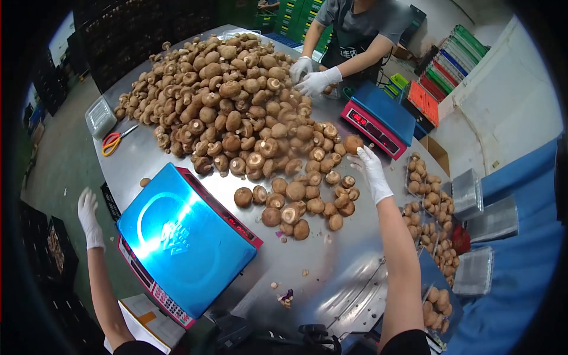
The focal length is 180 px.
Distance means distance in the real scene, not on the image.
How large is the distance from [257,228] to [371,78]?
0.91 m

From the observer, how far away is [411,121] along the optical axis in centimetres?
63.0

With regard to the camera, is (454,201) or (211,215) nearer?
(211,215)

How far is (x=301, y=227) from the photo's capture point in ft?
1.47

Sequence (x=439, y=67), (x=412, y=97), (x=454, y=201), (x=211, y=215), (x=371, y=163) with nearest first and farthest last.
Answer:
(x=211, y=215), (x=371, y=163), (x=454, y=201), (x=412, y=97), (x=439, y=67)

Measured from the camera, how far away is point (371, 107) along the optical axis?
1.943ft

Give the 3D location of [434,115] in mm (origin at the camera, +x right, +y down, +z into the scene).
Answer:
(1311, -586, 1213)

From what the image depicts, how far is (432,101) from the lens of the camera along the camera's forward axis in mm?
1305

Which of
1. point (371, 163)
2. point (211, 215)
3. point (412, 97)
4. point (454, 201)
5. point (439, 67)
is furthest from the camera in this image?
point (439, 67)

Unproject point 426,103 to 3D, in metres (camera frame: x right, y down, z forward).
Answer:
(1.246, -0.698, 1.244)

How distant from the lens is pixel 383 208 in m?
0.38

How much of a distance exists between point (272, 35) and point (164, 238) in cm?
275.4

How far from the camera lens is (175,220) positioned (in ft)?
1.04

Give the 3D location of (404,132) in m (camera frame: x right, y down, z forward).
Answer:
(0.434, -0.181, 0.590)

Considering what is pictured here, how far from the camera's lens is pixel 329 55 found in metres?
0.84

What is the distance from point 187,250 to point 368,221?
0.56 m

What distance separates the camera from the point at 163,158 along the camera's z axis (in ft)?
1.50

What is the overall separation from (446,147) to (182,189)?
176.2 cm

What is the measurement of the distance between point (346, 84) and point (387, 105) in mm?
250

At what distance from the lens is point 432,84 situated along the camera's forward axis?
1598 mm

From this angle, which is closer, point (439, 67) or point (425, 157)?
point (425, 157)

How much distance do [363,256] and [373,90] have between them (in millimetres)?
655
